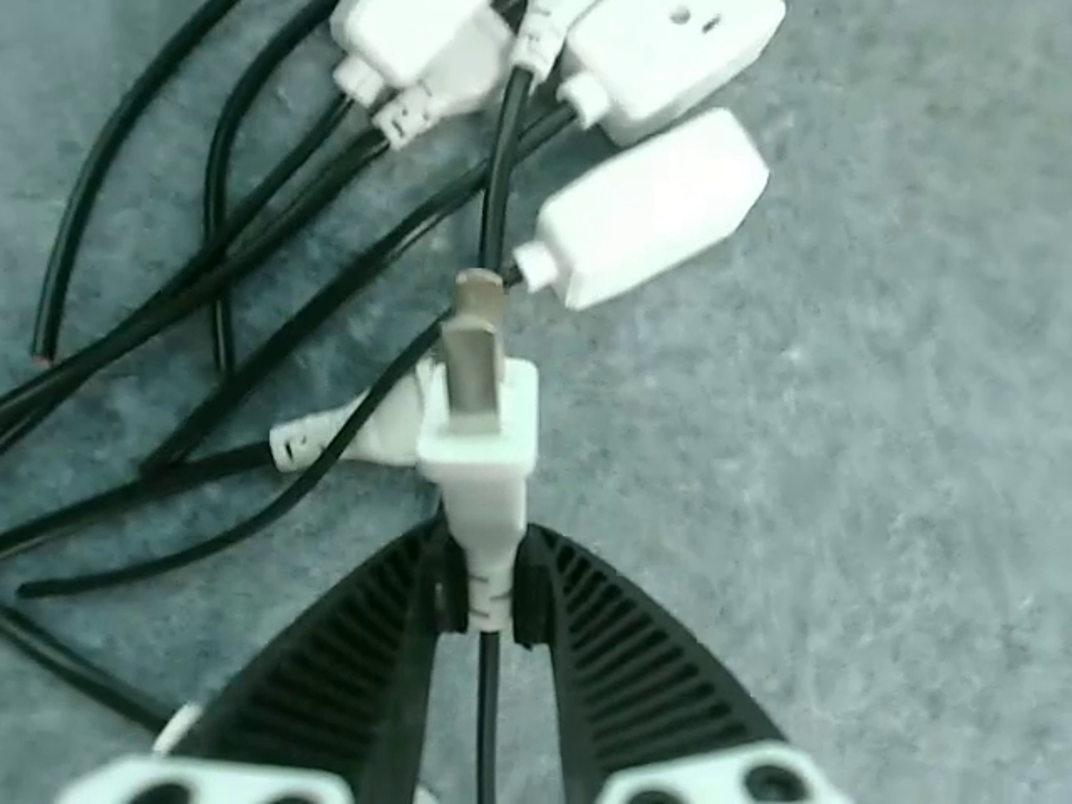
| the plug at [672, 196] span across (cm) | 2.7 |
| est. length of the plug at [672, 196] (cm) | 5.6 |
